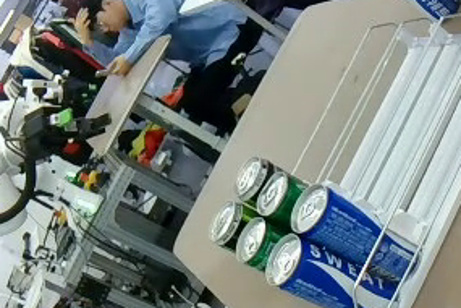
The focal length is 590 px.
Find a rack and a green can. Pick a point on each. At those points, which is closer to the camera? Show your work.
Rack: at (403, 158), depth ≈ 70.2 cm
Green can: at (277, 198), depth ≈ 61.4 cm
Depths: 61.4 < 70.2
Closer to the camera: green can
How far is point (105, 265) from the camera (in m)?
2.92
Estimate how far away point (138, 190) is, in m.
3.35
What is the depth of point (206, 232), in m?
1.09
